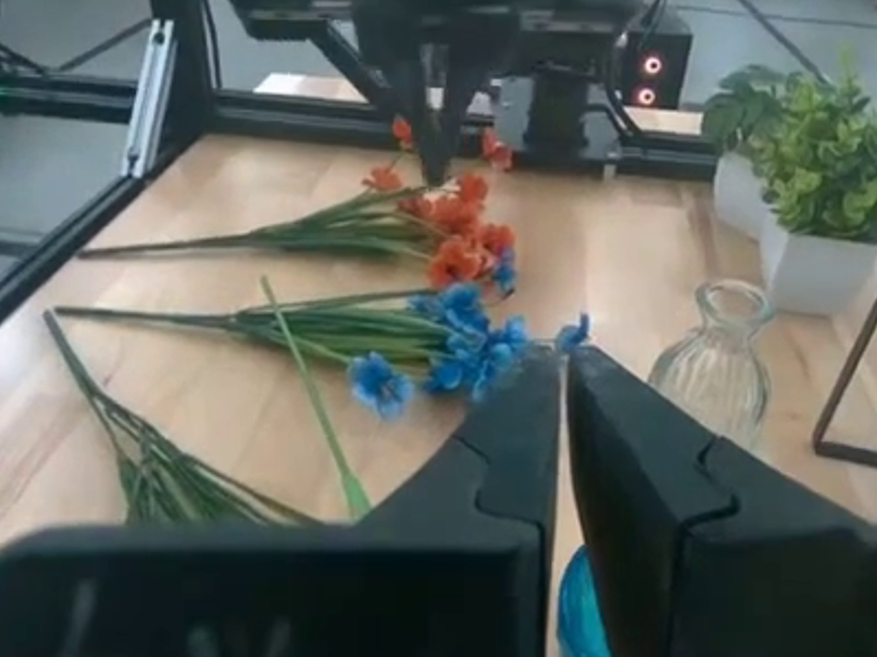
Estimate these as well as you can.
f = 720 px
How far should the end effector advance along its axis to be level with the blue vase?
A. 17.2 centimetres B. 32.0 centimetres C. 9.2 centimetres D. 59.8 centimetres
C.
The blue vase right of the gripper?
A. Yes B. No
A.
